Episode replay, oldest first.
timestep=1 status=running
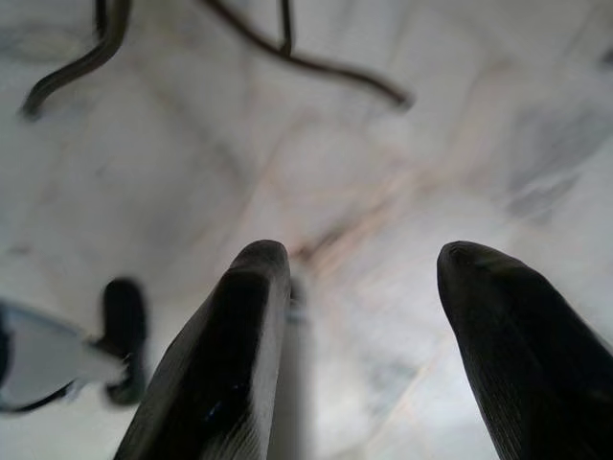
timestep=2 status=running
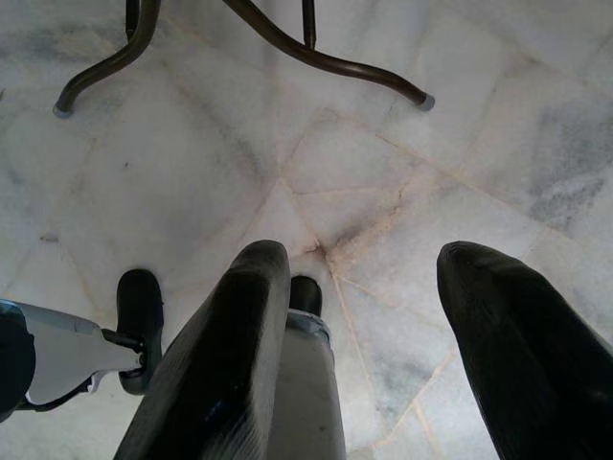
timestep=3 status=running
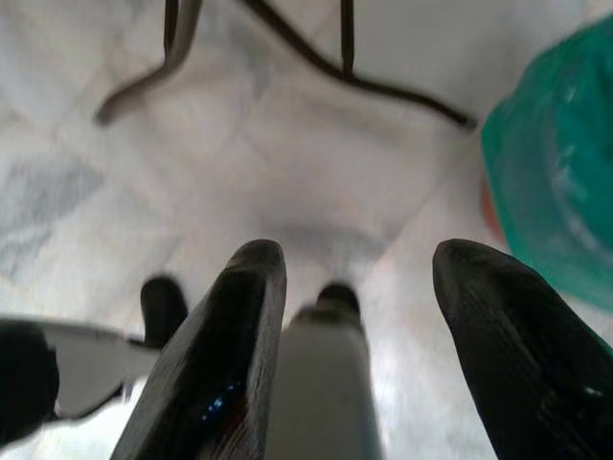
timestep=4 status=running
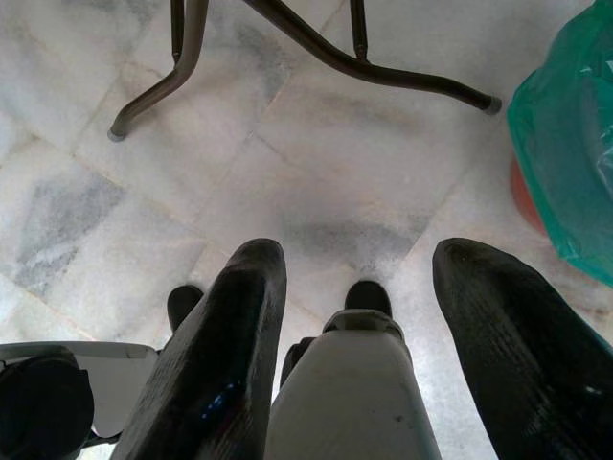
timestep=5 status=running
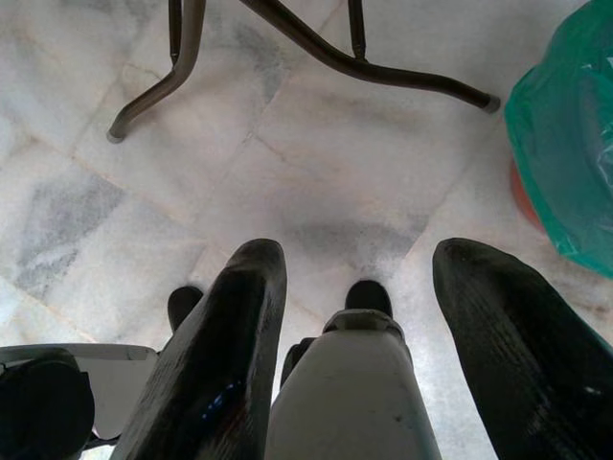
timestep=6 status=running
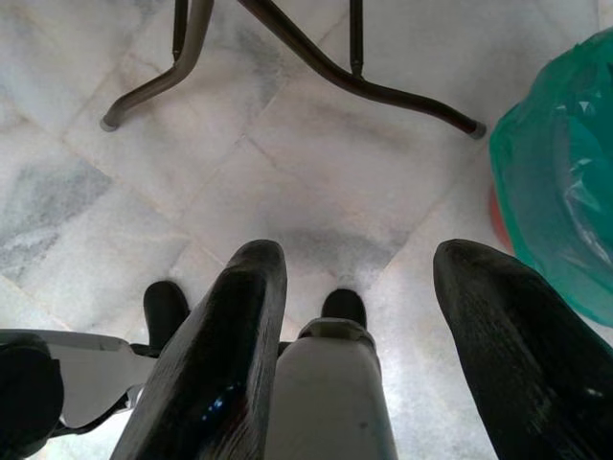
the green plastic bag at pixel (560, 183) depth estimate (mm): 341
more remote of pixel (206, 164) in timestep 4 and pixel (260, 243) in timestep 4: pixel (206, 164) in timestep 4
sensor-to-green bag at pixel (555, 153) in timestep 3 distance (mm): 342
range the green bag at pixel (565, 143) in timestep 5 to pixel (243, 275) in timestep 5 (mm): 370
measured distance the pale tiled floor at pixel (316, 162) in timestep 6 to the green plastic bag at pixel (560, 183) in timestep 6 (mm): 370
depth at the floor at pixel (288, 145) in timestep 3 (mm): 644
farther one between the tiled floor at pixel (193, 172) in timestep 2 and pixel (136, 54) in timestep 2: tiled floor at pixel (193, 172) in timestep 2
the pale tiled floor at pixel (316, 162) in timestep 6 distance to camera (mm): 637
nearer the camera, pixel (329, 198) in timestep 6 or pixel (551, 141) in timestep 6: pixel (551, 141) in timestep 6
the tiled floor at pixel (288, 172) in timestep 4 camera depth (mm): 632
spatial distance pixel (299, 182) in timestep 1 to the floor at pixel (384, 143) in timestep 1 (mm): 160
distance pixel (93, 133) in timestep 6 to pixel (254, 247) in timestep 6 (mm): 719
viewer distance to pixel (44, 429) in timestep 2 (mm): 631
